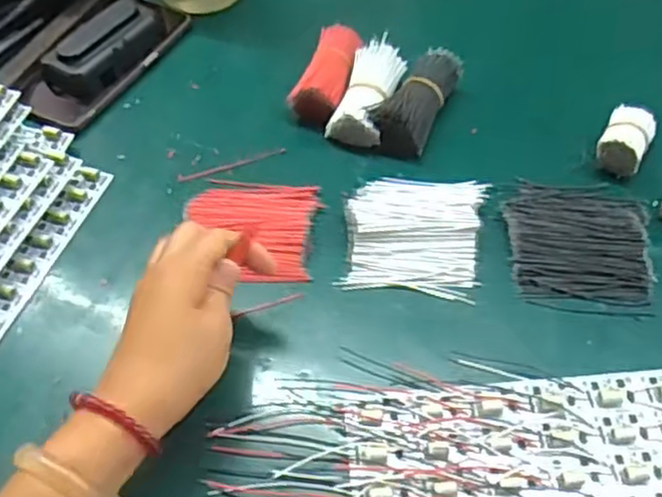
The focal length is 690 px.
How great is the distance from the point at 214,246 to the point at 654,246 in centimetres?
29.4

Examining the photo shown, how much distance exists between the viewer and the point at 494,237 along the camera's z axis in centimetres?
47.1

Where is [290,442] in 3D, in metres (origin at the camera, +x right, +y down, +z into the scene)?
(-0.024, 0.112, 0.397)

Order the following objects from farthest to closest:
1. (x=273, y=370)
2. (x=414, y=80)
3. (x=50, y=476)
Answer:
(x=414, y=80) > (x=273, y=370) > (x=50, y=476)

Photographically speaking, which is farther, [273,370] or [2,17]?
[2,17]

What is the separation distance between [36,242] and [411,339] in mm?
270

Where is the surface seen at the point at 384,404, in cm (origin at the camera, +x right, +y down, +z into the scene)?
(3.2, 9.2, 40.8)

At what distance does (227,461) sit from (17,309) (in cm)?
18.5

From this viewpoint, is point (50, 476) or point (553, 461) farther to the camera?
point (553, 461)

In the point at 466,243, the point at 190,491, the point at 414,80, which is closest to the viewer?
the point at 190,491

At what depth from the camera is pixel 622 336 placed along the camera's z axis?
43.4cm

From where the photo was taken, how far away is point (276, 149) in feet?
1.779

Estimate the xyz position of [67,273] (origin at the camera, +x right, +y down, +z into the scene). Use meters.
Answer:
(-0.182, 0.017, 0.475)

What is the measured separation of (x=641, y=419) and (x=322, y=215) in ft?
0.795

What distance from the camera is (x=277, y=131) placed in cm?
55.6

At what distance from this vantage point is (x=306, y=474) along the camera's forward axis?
38.2cm

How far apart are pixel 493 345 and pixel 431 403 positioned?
0.189ft

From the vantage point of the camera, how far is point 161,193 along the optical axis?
1.694 ft

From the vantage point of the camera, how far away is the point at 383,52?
1.803ft

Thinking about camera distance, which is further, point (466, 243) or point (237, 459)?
point (466, 243)

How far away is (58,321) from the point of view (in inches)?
17.83

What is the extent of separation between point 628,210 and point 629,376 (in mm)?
126

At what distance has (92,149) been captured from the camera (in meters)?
0.538
